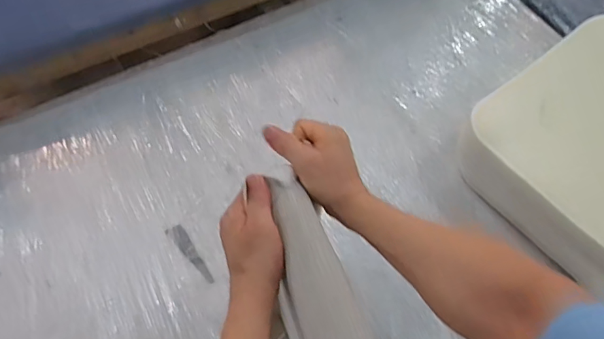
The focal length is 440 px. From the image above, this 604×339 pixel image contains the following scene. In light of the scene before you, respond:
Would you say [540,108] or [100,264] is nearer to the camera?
[540,108]

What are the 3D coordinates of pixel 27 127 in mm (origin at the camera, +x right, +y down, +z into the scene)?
(-663, -99, 1195)

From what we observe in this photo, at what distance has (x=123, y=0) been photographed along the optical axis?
3.891 feet

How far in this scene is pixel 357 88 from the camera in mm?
1116

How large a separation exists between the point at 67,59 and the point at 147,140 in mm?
307

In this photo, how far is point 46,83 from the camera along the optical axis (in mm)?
1210

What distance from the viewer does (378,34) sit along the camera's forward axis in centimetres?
122.4

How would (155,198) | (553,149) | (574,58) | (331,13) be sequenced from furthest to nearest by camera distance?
(331,13)
(155,198)
(574,58)
(553,149)

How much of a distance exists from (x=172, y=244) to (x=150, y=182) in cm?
16.8

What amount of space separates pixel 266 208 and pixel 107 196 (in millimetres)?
683

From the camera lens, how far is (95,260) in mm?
956

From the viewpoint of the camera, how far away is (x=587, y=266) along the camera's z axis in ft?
2.341

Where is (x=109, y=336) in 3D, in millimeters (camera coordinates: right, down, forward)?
(-360, 321, 871)

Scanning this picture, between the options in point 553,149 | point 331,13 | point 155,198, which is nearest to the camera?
point 553,149

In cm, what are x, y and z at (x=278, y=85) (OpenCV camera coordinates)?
(-5.1, -20.9, 115.4)

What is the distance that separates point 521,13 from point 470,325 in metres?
1.092

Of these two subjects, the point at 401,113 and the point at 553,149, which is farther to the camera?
the point at 401,113

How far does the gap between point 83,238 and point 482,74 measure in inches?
39.24

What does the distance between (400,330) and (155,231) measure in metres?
0.550

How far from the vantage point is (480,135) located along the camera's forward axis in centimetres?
79.7

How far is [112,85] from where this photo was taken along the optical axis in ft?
4.043

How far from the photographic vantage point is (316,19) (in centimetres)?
129.9
